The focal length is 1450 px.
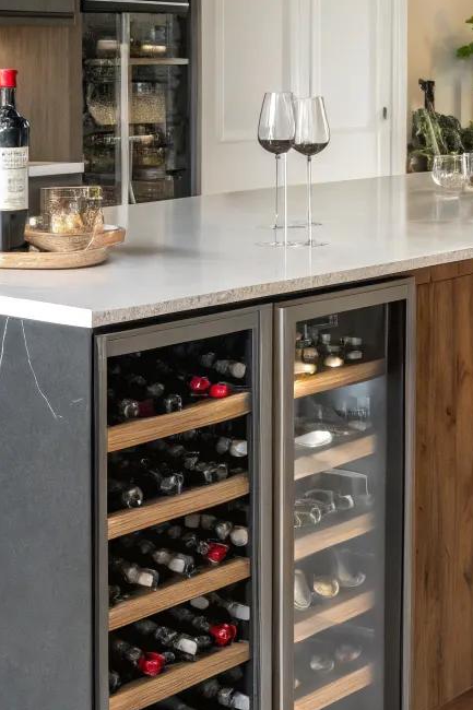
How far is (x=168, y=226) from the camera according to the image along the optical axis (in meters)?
3.10

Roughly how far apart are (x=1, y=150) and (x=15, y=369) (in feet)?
1.49

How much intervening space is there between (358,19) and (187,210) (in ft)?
12.8

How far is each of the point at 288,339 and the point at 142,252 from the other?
460 mm

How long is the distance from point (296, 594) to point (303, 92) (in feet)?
15.4

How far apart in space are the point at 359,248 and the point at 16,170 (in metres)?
0.66

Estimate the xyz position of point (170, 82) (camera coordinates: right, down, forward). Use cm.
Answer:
(-25, -105, 553)

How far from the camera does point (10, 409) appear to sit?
208cm

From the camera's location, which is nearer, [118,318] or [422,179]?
[118,318]

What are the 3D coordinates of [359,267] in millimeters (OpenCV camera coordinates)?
(203, -145, 2382)

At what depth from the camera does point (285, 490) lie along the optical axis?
2.31 meters

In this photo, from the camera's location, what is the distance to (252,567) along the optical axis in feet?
7.54

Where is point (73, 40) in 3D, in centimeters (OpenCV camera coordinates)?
(-57, -110, 500)

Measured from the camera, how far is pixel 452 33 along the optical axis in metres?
7.77

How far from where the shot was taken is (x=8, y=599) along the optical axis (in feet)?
6.97

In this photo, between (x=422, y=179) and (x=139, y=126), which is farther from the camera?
(x=139, y=126)

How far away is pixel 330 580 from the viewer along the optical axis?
255cm

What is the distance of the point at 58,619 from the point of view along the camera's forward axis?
2.06 m

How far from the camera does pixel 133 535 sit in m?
2.25

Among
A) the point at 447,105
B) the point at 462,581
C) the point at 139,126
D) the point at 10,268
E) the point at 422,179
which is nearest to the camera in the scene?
the point at 10,268

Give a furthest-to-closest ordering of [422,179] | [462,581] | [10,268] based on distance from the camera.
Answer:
[422,179], [462,581], [10,268]

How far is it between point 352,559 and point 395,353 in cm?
37
